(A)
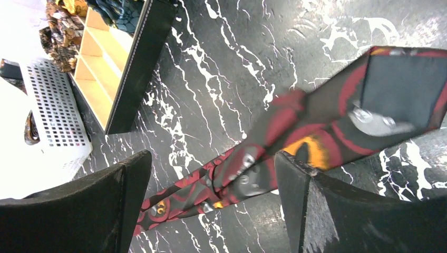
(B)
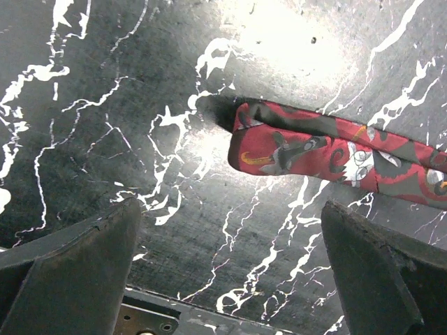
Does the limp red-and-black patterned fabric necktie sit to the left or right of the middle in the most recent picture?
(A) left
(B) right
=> (B) right
